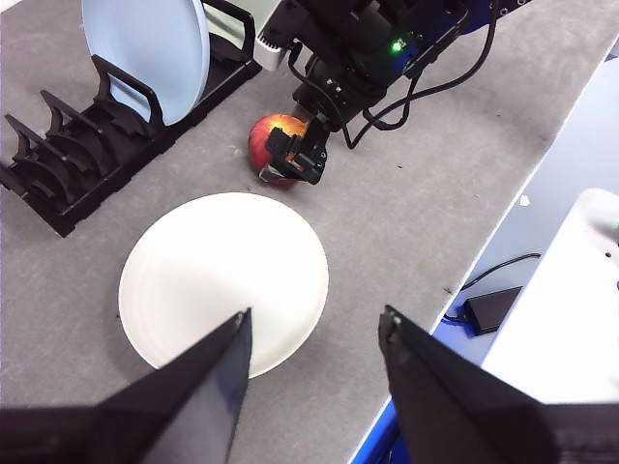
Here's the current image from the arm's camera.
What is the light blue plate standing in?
A black dish rack

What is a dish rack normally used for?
It is used to hold dishes upright while they dry or are stored.

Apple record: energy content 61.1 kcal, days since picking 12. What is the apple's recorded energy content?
61.1 kcal

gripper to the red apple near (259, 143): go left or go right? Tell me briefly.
Looks like left.

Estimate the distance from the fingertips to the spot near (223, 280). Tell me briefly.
33.0 centimetres, roughly.

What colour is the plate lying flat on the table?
The plate lying flat is white.

